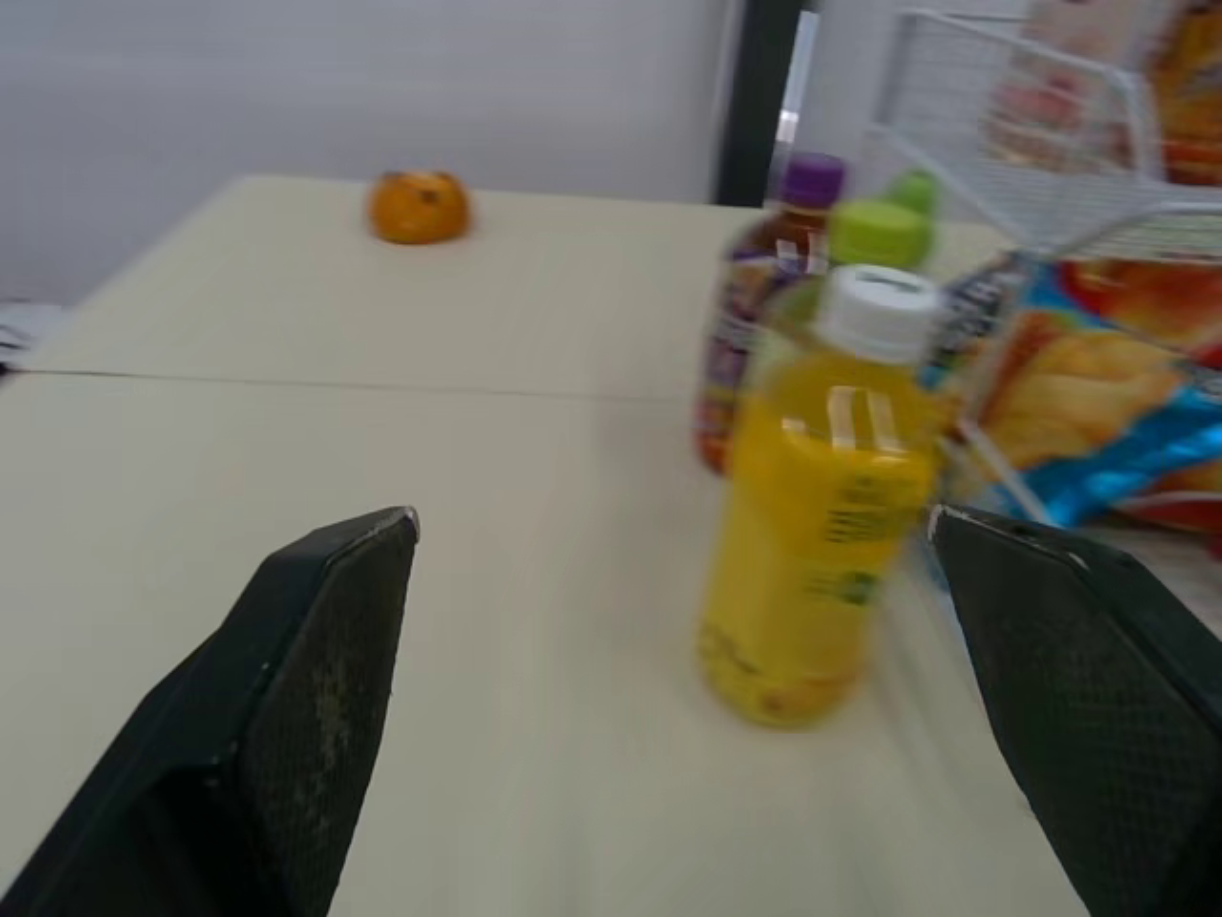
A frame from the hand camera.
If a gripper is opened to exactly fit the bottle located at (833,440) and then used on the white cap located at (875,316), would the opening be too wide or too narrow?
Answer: too wide
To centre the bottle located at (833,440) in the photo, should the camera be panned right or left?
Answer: right
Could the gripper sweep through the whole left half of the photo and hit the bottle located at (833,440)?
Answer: no
